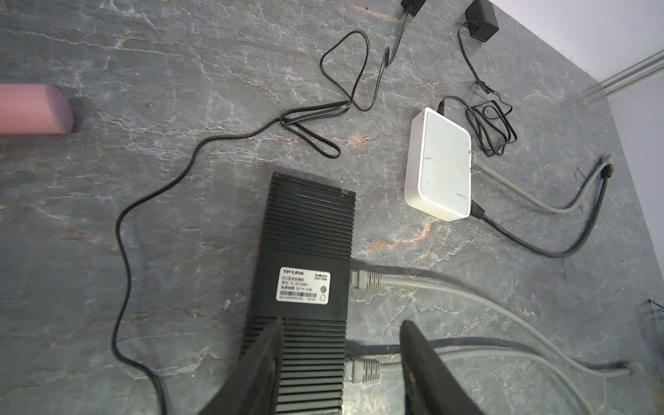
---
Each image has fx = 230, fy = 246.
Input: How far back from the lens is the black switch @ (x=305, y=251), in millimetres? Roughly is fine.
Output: 164
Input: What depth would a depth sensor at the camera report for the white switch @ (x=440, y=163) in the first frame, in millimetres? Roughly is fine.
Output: 244
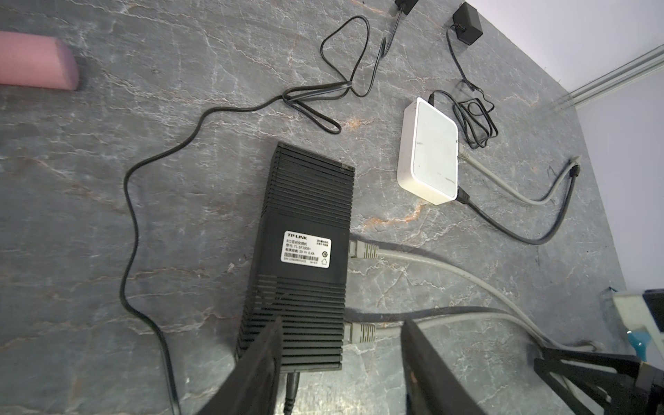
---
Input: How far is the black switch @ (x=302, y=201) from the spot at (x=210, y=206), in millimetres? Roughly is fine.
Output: 66
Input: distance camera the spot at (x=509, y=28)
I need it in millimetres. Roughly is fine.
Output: 525
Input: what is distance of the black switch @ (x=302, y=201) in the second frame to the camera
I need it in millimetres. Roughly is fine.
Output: 172
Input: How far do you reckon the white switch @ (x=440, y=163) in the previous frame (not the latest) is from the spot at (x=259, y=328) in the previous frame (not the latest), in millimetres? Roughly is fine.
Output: 216
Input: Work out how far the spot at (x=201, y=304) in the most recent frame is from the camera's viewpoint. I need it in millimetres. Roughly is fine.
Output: 151
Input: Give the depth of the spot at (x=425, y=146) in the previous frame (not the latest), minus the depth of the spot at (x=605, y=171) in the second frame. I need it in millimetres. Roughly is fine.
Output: -356
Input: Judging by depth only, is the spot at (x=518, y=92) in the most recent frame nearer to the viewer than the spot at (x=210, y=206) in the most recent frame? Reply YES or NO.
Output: NO
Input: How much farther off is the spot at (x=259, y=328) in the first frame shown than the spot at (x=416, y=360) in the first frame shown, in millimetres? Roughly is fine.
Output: 67
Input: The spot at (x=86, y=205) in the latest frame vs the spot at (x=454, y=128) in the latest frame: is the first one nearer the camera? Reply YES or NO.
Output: YES
